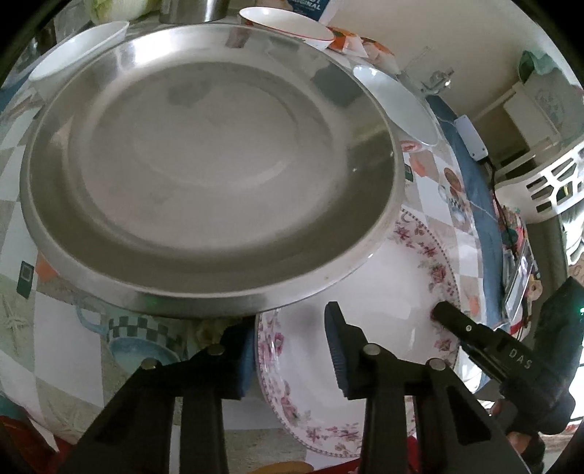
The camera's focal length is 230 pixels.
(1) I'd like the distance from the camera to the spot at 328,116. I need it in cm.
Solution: Close to 15 centimetres.
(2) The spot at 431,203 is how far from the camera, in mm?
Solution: Approximately 224 millimetres.
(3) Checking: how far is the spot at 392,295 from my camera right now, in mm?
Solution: Roughly 159 millimetres from the viewpoint.
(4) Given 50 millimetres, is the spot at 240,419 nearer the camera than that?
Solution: No.
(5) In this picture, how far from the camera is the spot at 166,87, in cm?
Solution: Roughly 11 centimetres.
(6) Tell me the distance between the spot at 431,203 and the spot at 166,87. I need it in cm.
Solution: That's roughly 29 centimetres.
